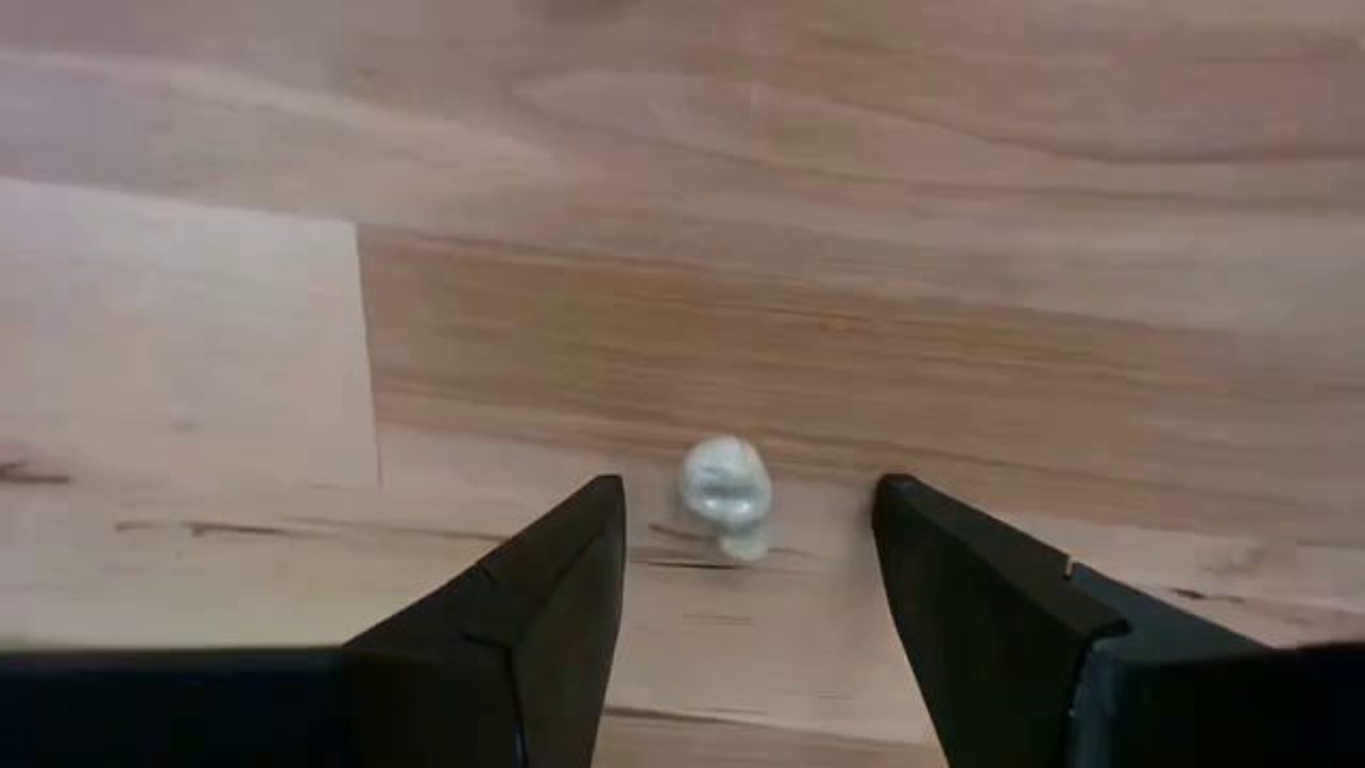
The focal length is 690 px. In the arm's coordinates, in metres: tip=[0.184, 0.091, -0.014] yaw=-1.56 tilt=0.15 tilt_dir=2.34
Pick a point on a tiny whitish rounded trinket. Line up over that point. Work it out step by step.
Tiny whitish rounded trinket: pixel (726, 489)
Where the gripper would land: (762, 500)
Offset right in the image ≈ -0.005 m
Offset up in the image ≈ 0.005 m
Image right, in the arm's axes = (cos(yaw), sin(yaw)) = (cos(-1.56), sin(-1.56)) = (0.011, -1.000)
Image up, in the arm's axes = (-sin(yaw), cos(yaw)) = (1.000, 0.011)
Move = offset right * image right + offset up * image up = -0.005 * (0.011, -1.000) + 0.005 * (1.000, 0.011) = (0.005, 0.005) m
New position = tip + move = (0.184, 0.091) + (0.005, 0.005) = (0.189, 0.096) m
Length of the move = sqrt(0.005^2 + 0.005^2) = 0.007 m
Lined up before the move (within 0.02 m)? 0.007 < 0.02, so yes
